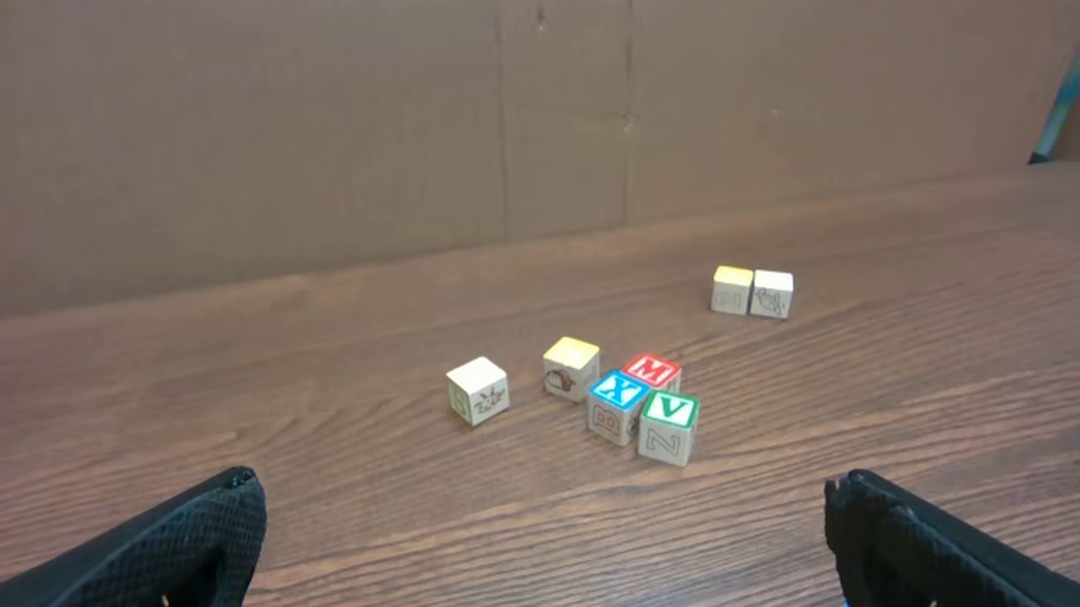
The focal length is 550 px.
What 3D move in camera directions (left/right, up/down, forward/back) takes the small red-framed wooden cube at x=650, y=370 to the position of the whitish block at x=478, y=378?
Answer: Left: 0.114 metres / down: 0.005 metres / back: 0.002 metres.
Is the whitish block at x=478, y=378 less than 0.02 metres wide?
Answer: No.
